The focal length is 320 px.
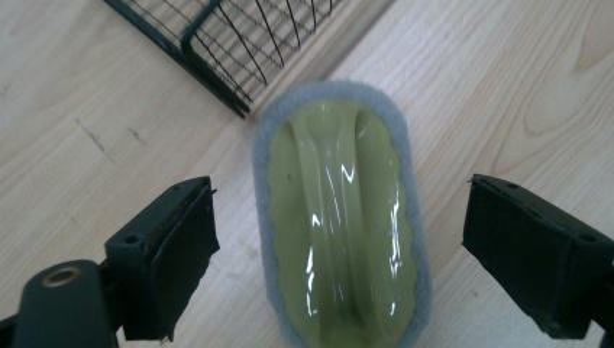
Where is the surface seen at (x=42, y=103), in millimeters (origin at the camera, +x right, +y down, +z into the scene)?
(-172, -46, 203)

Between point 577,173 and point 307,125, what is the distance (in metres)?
0.14

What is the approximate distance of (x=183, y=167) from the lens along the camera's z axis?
0.19m

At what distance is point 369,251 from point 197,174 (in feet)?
0.36

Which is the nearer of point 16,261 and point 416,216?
point 416,216

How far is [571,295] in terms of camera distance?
6.5 cm

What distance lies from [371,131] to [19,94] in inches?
9.03

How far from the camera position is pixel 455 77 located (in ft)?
0.57

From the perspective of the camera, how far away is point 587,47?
0.17 metres

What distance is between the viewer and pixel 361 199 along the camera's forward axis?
0.14 meters

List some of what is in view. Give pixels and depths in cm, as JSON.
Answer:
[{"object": "basket", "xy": [217, 44], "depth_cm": 19.1}, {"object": "scrubber", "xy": [338, 218], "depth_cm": 12.9}]

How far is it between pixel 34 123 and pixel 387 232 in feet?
0.75

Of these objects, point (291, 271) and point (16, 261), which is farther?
point (16, 261)

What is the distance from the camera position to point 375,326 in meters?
0.13

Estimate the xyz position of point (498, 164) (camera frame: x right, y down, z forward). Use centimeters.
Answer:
(10.1, -0.5, 16.5)

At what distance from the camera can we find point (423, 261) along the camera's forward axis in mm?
163

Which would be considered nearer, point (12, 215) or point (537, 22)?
point (537, 22)

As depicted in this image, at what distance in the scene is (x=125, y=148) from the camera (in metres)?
0.19
